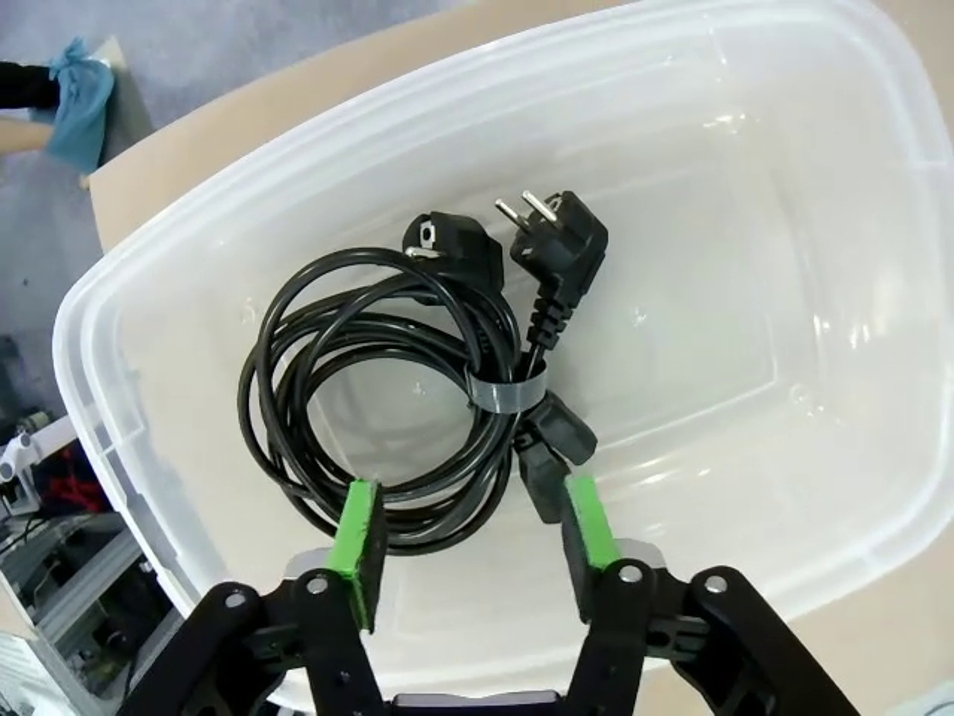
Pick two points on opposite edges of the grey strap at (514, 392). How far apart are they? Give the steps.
Real span ≈ 2.9 cm
Opposite edges: (470, 395), (546, 390)
Apparent span = √((546 - 470)² + (395 - 390)²) = 76 px
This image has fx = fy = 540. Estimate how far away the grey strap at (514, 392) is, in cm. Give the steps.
Depth = focal length × real span / apparent span = 540 × 2.9 / 76 = 20.6 cm
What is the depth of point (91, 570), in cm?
96.4
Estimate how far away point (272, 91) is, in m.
0.239
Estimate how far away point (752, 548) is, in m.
0.200
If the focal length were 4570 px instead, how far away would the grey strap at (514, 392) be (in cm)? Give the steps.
Depth = focal length × real span / apparent span = 4570 × 2.9 / 76 = 174.4 cm
